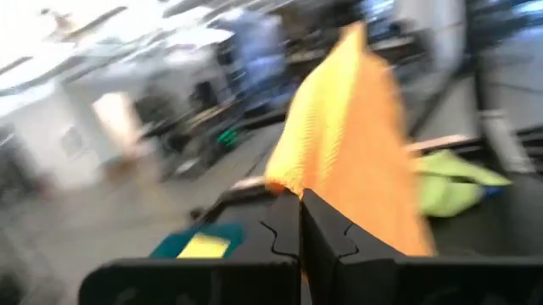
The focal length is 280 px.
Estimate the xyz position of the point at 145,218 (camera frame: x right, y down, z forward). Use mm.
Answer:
(-1664, 813, 3552)

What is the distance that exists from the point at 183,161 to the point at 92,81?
75.54 inches

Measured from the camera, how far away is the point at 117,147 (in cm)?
467.6

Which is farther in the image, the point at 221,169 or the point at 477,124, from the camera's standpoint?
the point at 221,169

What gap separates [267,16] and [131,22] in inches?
84.37

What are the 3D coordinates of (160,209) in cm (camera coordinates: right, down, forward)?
(-150.6, 72.2, 365.3)

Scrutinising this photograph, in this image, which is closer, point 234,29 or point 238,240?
point 238,240

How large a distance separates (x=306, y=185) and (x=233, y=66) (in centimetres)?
464.9

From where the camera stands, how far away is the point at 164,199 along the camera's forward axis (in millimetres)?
4030

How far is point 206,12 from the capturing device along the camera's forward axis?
4.35m

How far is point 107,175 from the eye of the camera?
186.87 inches

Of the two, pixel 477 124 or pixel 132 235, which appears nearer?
pixel 477 124

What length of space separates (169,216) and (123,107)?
2252 mm

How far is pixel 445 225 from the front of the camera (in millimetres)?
475

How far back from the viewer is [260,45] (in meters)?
4.40

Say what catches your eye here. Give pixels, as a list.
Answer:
- orange towel [293,188]

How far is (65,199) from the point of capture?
4.77m

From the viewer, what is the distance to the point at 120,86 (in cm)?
445.6
